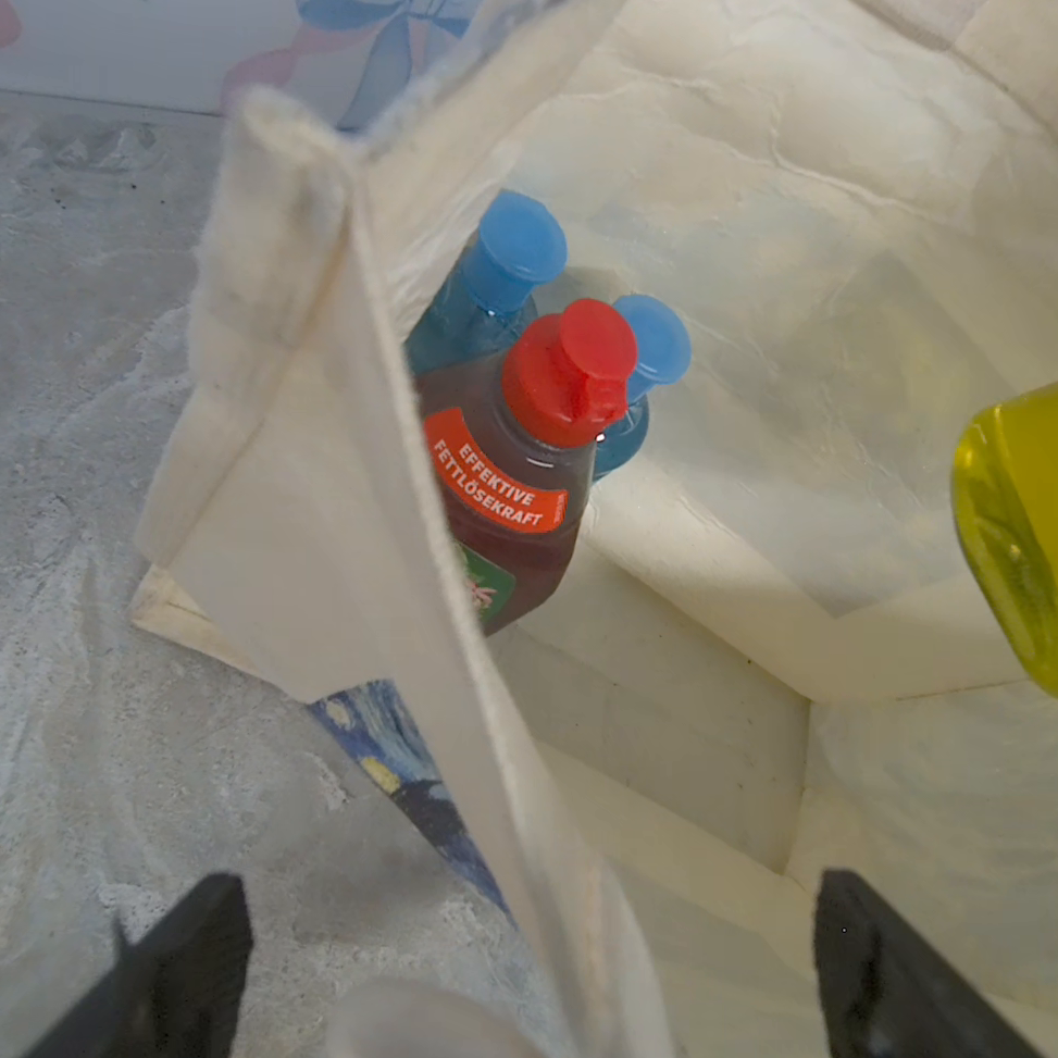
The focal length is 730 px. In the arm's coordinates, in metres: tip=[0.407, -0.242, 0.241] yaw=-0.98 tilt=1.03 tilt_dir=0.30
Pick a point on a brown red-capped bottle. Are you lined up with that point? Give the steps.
Brown red-capped bottle: at (512, 490)
Where the gripper would land if lowered vertically: (273, 902)
Error right in the image ≈ 0.023 m
Error up in the image ≈ 0.090 m
Image right, in the arm's axes = (cos(yaw), sin(yaw)) = (cos(-0.98), sin(-0.98)) = (0.557, -0.830)
Image up, in the arm's axes = (-sin(yaw), cos(yaw)) = (0.830, 0.557)
Move = error right × image right + error up × image up = 0.023 × (0.557, -0.830) + 0.090 × (0.830, 0.557) = (0.088, 0.031) m
New position = tip + move = (0.407, -0.242) + (0.088, 0.031) = (0.495, -0.211) m
Length of the move = √(0.088² + 0.031²) = 0.093 m
Lined up (within 0.02 m)? 0.093 ≥ 0.02, so no
